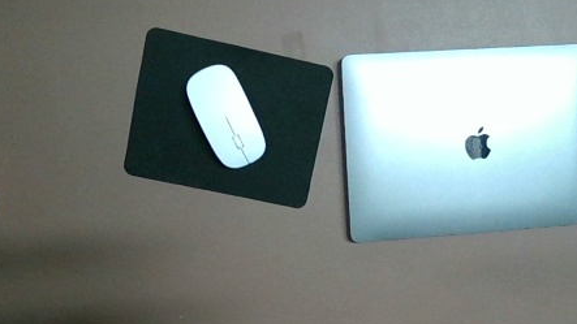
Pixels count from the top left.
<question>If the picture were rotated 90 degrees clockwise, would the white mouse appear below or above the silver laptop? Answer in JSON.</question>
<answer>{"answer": "above"}</answer>
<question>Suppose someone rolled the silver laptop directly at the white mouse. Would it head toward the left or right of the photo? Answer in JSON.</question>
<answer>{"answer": "left"}</answer>
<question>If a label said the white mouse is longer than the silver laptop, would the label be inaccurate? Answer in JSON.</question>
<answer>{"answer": "yes"}</answer>
